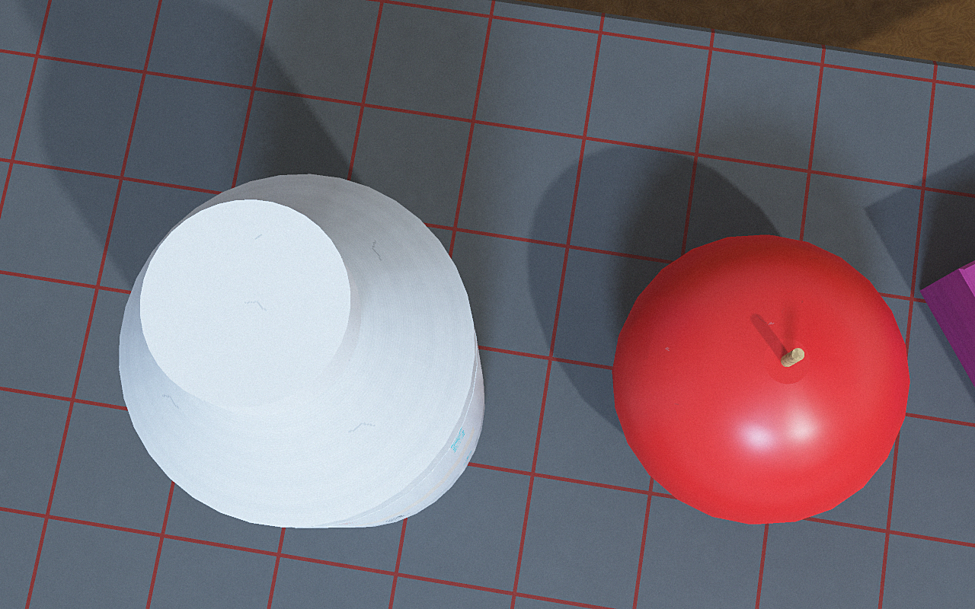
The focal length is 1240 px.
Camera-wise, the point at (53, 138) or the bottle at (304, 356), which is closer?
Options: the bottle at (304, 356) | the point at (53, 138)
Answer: the bottle at (304, 356)
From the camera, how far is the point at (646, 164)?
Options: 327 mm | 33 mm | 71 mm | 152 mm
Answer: 327 mm
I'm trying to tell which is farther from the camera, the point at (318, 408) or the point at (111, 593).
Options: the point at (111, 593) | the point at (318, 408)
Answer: the point at (111, 593)
